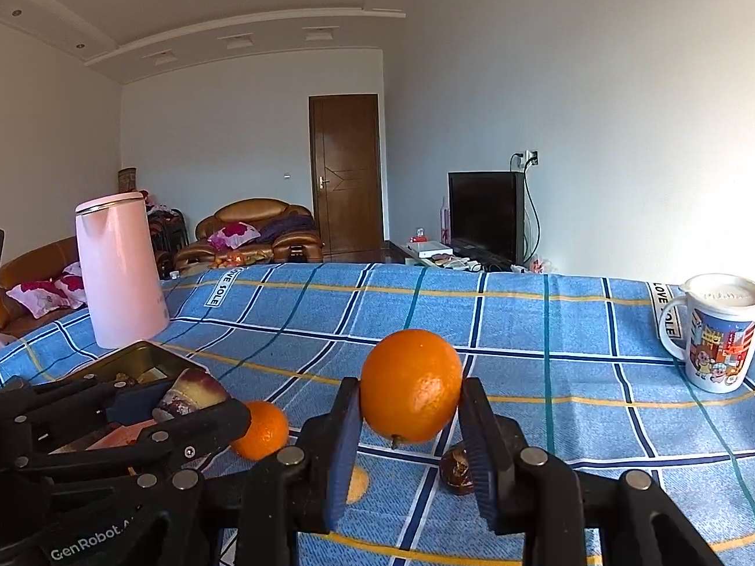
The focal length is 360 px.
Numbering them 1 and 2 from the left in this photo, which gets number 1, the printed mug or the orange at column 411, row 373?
The orange.
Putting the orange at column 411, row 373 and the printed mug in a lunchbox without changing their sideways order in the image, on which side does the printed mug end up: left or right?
Right.
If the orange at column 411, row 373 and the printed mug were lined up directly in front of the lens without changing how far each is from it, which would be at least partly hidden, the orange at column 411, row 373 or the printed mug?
The printed mug.
